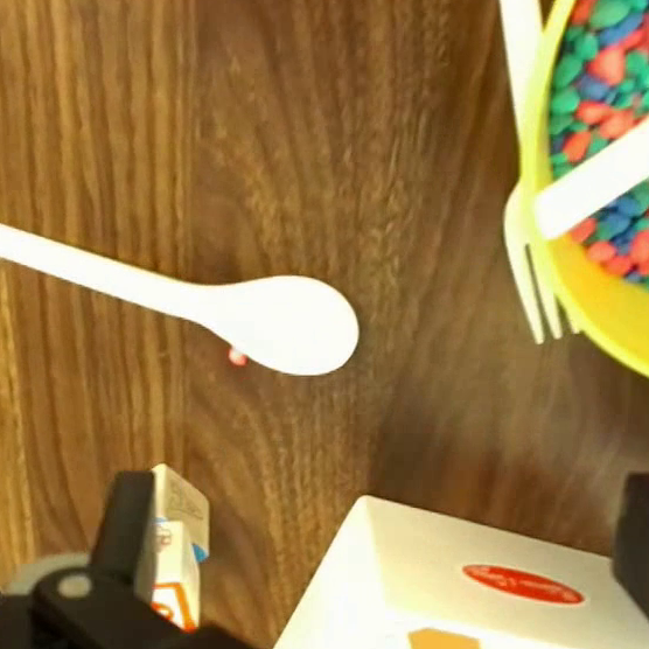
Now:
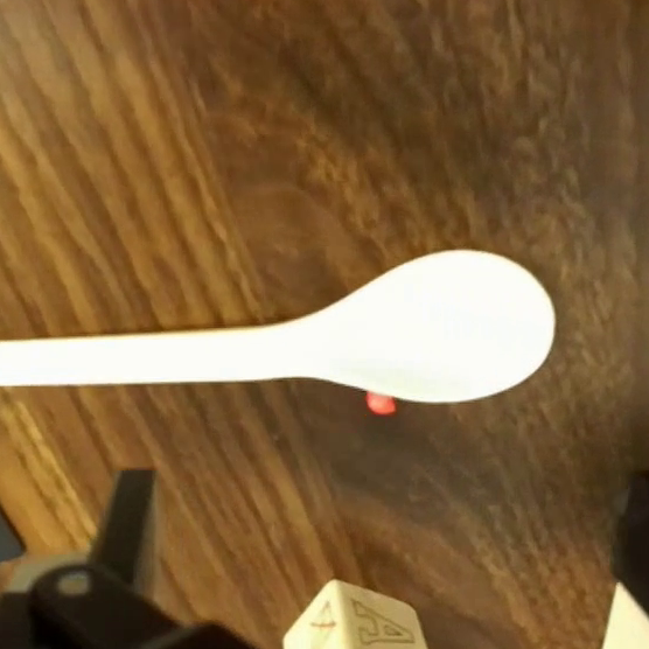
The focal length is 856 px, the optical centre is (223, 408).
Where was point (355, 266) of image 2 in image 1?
[252, 265]
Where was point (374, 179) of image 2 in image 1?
[283, 218]
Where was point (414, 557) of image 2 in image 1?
[221, 466]
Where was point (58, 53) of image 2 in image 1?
[123, 68]
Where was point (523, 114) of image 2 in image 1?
[381, 216]
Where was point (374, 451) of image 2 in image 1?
[221, 386]
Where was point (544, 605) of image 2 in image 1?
[291, 526]
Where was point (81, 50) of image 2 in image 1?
[137, 73]
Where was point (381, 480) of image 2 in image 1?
[219, 407]
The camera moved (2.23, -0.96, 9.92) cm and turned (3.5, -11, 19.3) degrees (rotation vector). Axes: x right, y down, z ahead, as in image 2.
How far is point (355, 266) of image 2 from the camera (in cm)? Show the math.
Match in image 1: (252, 265)
Lens distortion: small
With the camera's turn undone = (252, 265) rotated by (-3.5, 11, -19.3) degrees = (374, 286)
Parallax in y = 286 - 266 = 20 px
Pixels from centre = 286 - 408 = -122 px
Depth = (focal length × move down - pixels from centre × move ahead) / parallax = (856 × (-0.96) - (-122) × 9.92) / 20 = (-821.76 - (-1210.24)) / 20 = 388.48 / 20 = 19.4 cm
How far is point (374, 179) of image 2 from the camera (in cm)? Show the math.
Match in image 1: (283, 218)
Lens distortion: small
With the camera's turn undone = (283, 218) rotated by (-3.5, 11, -19.3) degrees = (388, 230)
Parallax in y = 230 - 179 = 51 px
Pixels from centre = 230 - 408 = -178 px
Depth = (focal length × move down - pixels from centre × move ahead) / parallax = (856 × (-0.96) - (-178) × 9.92) / 51 = (-821.76 - (-1765.76)) / 51 = 944 / 51 = 18.5 cm
